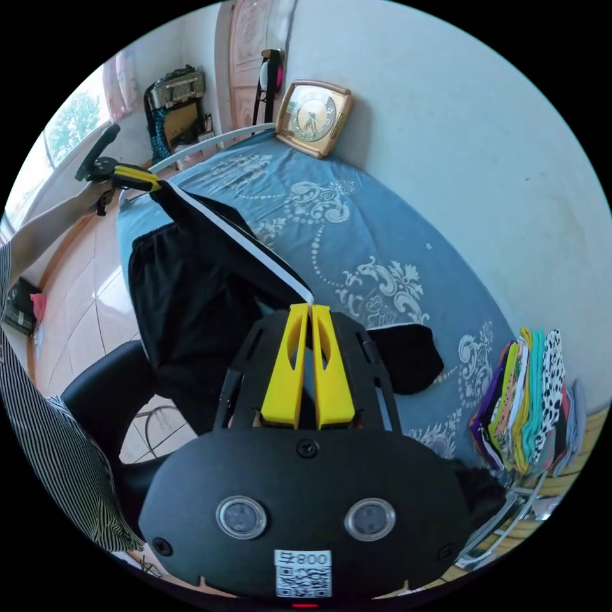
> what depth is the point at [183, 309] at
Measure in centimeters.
31.7 centimeters
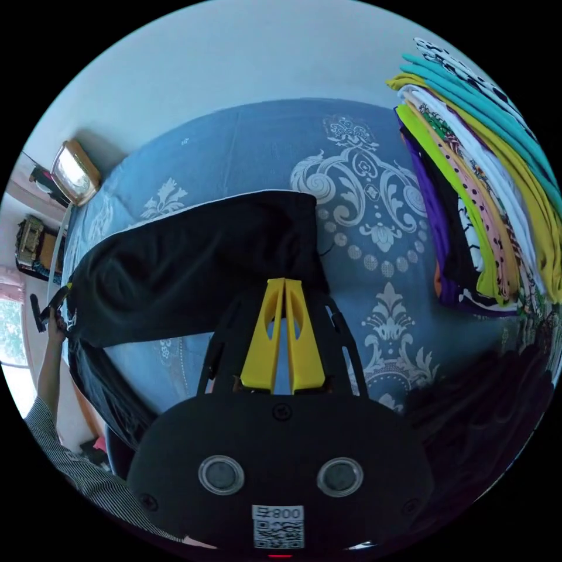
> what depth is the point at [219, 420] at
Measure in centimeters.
4.0 centimeters
